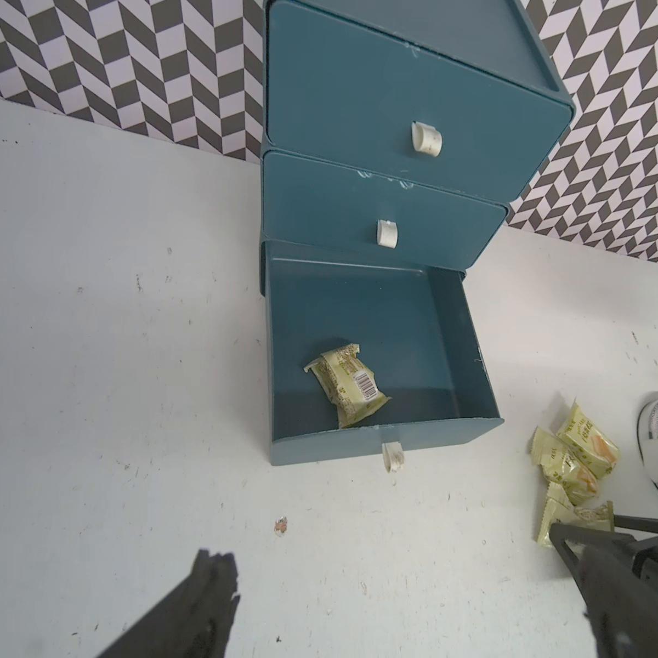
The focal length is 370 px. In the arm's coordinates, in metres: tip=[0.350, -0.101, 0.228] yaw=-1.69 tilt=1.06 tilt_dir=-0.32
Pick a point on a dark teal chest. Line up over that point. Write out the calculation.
Dark teal chest: pixel (401, 97)
Going straight down, the gripper lands at: (285, 581)
Offset right in the picture: about 0.012 m
Offset up in the picture: about 0.227 m
Picture right, in the arm's axes = (cos(yaw), sin(yaw)) = (cos(-1.69), sin(-1.69)) = (-0.119, -0.993)
Picture up, in the arm's axes = (-sin(yaw), cos(yaw)) = (0.993, -0.119)
Move = offset right * picture right + offset up * picture up = 0.012 * (-0.119, -0.993) + 0.227 * (0.993, -0.119) = (0.224, -0.039) m
New position = tip + move = (0.350, -0.101) + (0.224, -0.039) = (0.574, -0.140) m
Length of the move = sqrt(0.224^2 + (-0.039)^2) = 0.227 m
Already lined up (within 0.02 m)? 0.227 >= 0.02, so no
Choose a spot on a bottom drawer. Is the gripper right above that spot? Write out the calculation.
Bottom drawer: pixel (464, 353)
Going straight down, the gripper lands at: (285, 581)
Offset right in the picture: about 0.144 m
Offset up in the picture: about 0.182 m
Picture right, in the arm's axes = (cos(yaw), sin(yaw)) = (cos(-1.69), sin(-1.69)) = (-0.119, -0.993)
Picture up, in the arm's axes = (-sin(yaw), cos(yaw)) = (0.993, -0.119)
Move = offset right * picture right + offset up * picture up = 0.144 * (-0.119, -0.993) + 0.182 * (0.993, -0.119) = (0.164, -0.165) m
New position = tip + move = (0.350, -0.101) + (0.164, -0.165) = (0.514, -0.266) m
Length of the move = sqrt(0.164^2 + (-0.165)^2) = 0.233 m
Lined up (within 0.02 m)? 0.233 >= 0.02, so no
